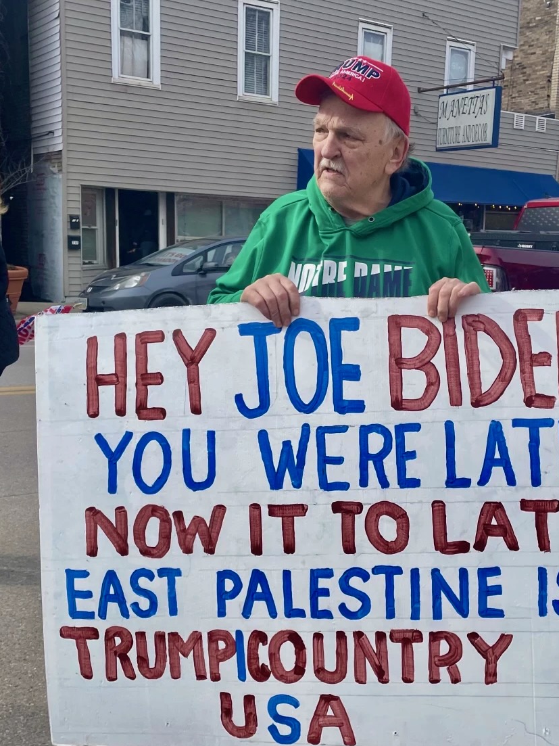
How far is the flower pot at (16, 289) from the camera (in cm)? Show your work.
Opposite edges: (17, 265), (16, 313)
Actual span ~ 29.5 cm
Span in the image = sqrt((17 - 16)**2 + (313 - 265)**2) = 48 px
Focal length ~ 950 px
Depth = focal length * actual span / span in the image = 950 * 29.5 / 48 = 583.9 cm
